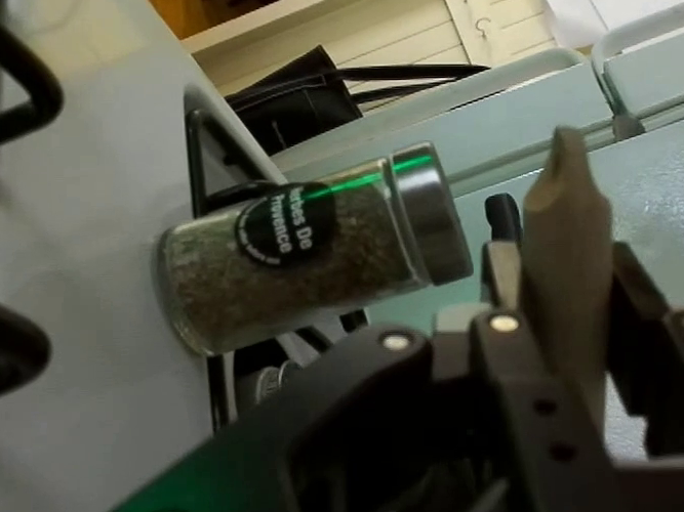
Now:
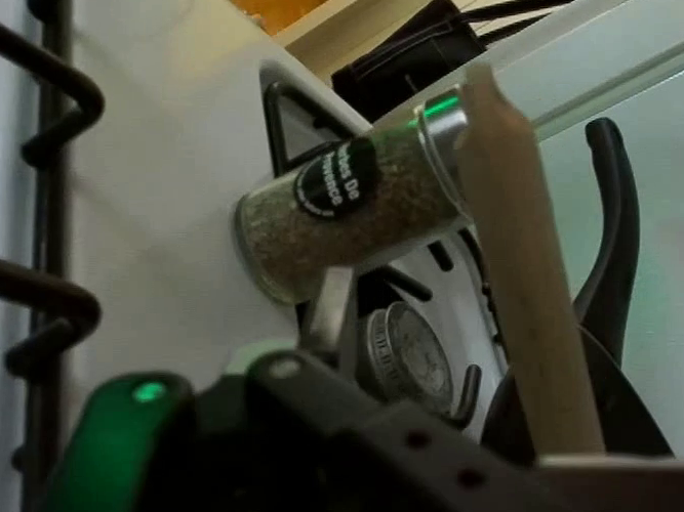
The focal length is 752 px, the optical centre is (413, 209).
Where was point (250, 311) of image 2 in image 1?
[166, 361]
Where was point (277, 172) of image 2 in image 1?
[197, 208]
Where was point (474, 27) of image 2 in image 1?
[347, 85]
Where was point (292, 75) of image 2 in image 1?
[212, 104]
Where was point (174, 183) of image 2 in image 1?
[99, 206]
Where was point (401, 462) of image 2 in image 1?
on the gripper
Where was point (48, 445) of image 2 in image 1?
out of view
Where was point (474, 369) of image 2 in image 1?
hidden
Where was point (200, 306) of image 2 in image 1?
[117, 352]
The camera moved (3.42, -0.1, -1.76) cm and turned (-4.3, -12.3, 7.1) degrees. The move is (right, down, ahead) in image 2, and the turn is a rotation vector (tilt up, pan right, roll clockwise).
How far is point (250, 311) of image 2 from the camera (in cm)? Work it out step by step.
Match in image 1: (166, 361)
Lens distortion: small
With the camera's turn undone = (166, 361) rotated by (4.3, 12.3, -7.1) degrees = (353, 316)
Shift in x = 353 - 250 = 103 px
Pixels from centre = 353 - 413 = -60 px
Depth = (focal length × move right - pixels from centre × move ahead) / shift = (752 × 3.42 - (-60) × (-1.76)) / 103 = (2571.84 - 105.6) / 103 = 2466.24 / 103 = 23.9 cm
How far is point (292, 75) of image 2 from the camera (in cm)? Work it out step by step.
Match in image 1: (212, 104)
Lens distortion: small
With the camera's turn undone = (212, 104) rotated by (4.3, 12.3, -7.1) degrees = (362, 66)
Shift in x = 362 - 292 = 70 px
Pixels from centre = 362 - 413 = -51 px
Depth = (focal length × move right - pixels from centre × move ahead) / shift = (752 × 3.42 - (-51) × (-1.76)) / 70 = (2571.84 - 89.76) / 70 = 2482.08 / 70 = 35.5 cm
